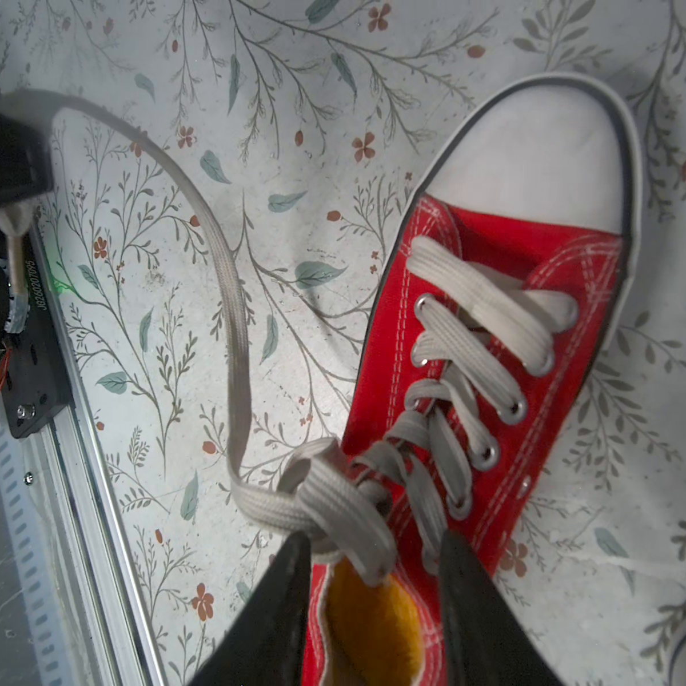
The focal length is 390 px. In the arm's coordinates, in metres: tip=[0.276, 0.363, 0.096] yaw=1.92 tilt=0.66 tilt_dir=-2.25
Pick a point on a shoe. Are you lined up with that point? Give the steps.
Shoe: at (511, 265)
Spot straight below the gripper: (380, 555)
Offset right in the picture: about 0.031 m
Offset up in the picture: about 0.075 m
Picture right, in the arm's axes = (cos(yaw), sin(yaw)) = (cos(1.92), sin(1.92)) = (-0.342, 0.940)
Picture up, in the arm's axes = (-sin(yaw), cos(yaw)) = (-0.940, -0.342)
Move = offset right * picture right + offset up * picture up = 0.031 * (-0.342, 0.940) + 0.075 * (-0.940, -0.342) = (-0.081, 0.003) m
New position = tip + move = (0.276, 0.363) + (-0.081, 0.003) = (0.195, 0.366) m
Length of the move = sqrt((-0.081)^2 + 0.003^2) = 0.081 m
Lined up (within 0.02 m)? 0.081 >= 0.02, so no
